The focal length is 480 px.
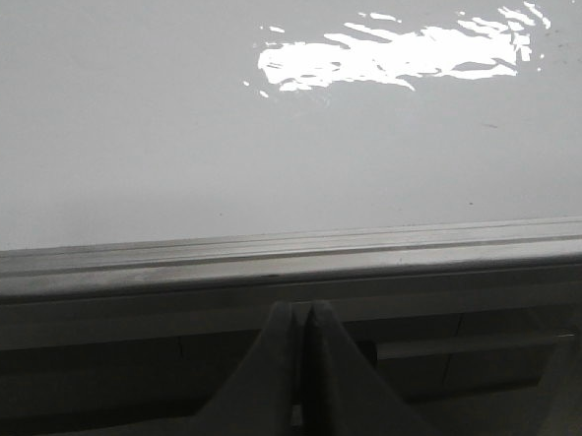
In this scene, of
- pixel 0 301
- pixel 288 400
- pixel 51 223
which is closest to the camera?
pixel 288 400

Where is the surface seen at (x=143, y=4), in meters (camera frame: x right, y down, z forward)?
(-0.066, -0.096, 0.218)

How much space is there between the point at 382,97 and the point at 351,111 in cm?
1.6

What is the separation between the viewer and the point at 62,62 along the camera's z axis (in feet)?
0.698

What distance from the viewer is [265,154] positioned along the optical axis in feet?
0.697

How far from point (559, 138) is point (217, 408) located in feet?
0.691

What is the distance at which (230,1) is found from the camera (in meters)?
0.222

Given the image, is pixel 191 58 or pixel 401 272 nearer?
pixel 401 272

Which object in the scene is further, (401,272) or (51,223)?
(51,223)

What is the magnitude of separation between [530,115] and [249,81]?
5.12 inches

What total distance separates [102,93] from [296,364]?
6.49 inches

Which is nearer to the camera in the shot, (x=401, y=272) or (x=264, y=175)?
(x=401, y=272)

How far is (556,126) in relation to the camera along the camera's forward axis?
0.222 m

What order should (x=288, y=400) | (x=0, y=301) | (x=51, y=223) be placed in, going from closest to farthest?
1. (x=288, y=400)
2. (x=0, y=301)
3. (x=51, y=223)

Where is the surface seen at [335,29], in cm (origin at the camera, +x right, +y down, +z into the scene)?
(2.1, -8.8, 22.3)

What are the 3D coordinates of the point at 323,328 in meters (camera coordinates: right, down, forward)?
(0.007, 0.022, 0.098)

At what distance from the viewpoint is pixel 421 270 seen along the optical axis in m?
0.176

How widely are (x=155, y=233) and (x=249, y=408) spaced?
14.3cm

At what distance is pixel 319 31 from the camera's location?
22.2 centimetres

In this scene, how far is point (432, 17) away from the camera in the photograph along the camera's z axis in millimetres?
227

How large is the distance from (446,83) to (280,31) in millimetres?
81

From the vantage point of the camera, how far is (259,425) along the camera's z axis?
0.068m

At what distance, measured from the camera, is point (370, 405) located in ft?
0.242
